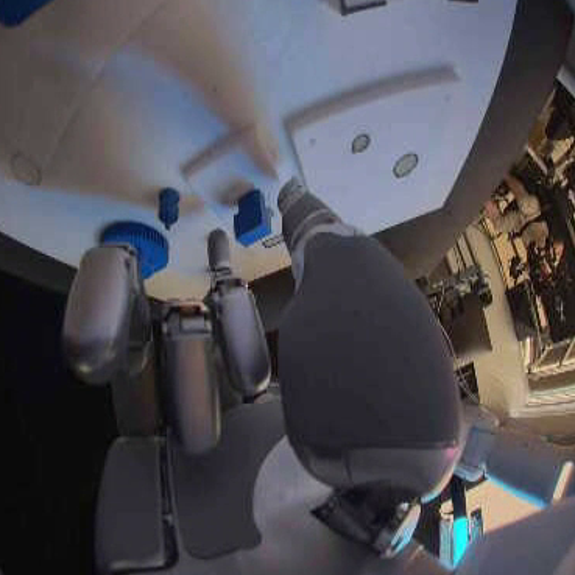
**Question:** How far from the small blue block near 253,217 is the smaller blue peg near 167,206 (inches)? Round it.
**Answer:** Just about 2 in.

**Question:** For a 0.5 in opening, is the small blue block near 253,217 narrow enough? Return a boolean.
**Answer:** false

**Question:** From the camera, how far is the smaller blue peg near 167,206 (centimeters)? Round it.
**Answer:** Around 12 cm.

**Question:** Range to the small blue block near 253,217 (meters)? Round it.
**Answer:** Maybe 0.13 m.

